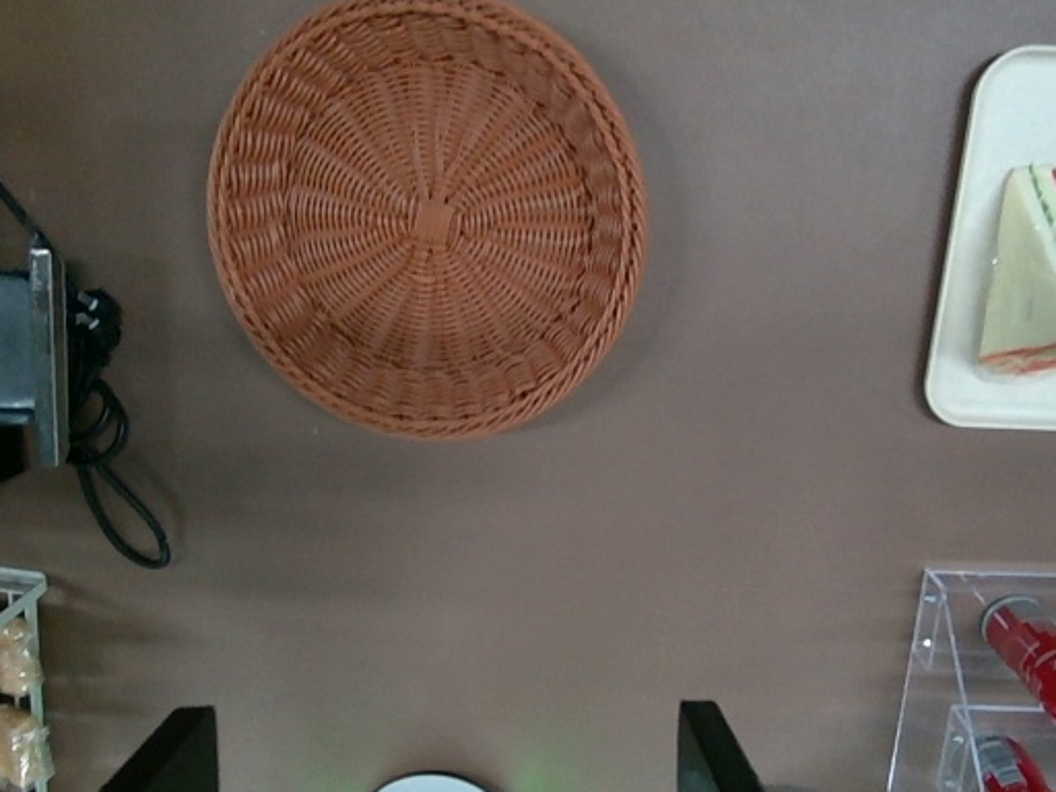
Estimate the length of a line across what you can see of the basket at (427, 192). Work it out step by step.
Actual size ~ 29.0 cm
Edges: (209, 212), (644, 212)
Apparent size = 644 - 209 = 435 px
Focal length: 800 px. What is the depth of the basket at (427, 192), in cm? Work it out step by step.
Depth = focal length * actual size / apparent size = 800 * 29.0 / 435 = 53.3 cm
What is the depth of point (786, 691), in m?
0.682
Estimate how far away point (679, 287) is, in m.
0.589
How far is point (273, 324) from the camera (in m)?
0.561
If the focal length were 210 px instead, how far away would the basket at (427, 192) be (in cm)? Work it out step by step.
Depth = focal length * actual size / apparent size = 210 * 29.0 / 435 = 14.0 cm
